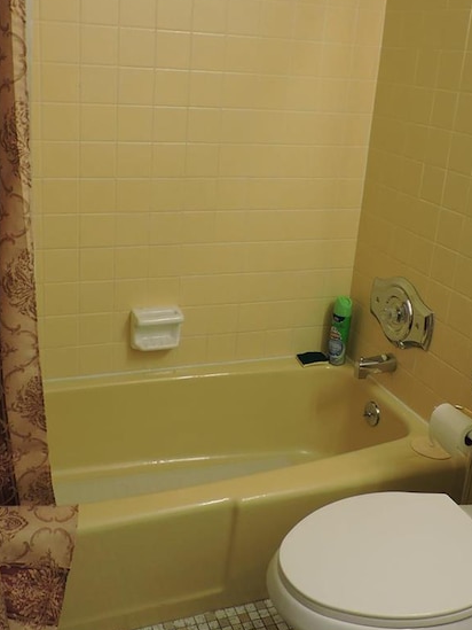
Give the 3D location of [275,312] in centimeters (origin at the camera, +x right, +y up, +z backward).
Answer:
(14, 1, -242)

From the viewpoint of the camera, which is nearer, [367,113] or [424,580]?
[424,580]

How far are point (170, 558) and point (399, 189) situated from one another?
1256mm

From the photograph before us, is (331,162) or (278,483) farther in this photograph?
(331,162)

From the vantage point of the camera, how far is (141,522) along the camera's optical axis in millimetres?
1689

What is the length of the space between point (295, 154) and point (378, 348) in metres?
0.69

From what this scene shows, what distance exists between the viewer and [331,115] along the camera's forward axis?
2.23 meters

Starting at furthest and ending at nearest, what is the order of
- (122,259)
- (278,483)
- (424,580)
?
(122,259), (278,483), (424,580)

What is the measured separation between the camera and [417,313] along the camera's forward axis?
6.88ft

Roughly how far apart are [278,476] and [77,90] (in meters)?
1.19

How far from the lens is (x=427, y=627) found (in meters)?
1.32

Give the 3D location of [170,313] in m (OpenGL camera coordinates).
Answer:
(-0.21, 0.01, -2.25)

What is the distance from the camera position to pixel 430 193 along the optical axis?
2.02 meters

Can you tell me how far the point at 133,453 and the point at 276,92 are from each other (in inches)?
49.0

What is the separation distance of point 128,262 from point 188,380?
0.44 m

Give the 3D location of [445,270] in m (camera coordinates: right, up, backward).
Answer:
(0.59, 0.13, -1.98)

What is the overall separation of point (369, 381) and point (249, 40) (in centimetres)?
115

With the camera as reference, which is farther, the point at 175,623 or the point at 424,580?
the point at 175,623

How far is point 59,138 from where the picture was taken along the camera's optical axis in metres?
1.97

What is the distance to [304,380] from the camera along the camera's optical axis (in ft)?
7.96

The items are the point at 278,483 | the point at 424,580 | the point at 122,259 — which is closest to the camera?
the point at 424,580

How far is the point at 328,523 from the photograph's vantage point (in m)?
1.53

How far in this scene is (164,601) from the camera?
6.00 feet
